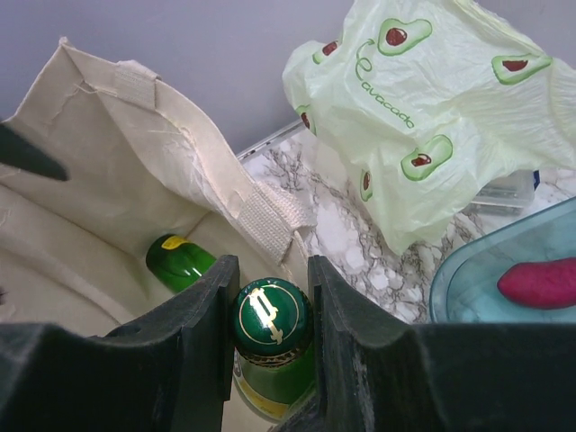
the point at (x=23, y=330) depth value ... 3.5 cm
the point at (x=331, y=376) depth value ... 8.8 cm
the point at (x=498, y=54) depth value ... 34.7 cm
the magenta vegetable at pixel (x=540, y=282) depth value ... 35.7 cm
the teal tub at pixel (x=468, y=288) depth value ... 41.2 cm
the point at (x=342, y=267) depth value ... 46.7 cm
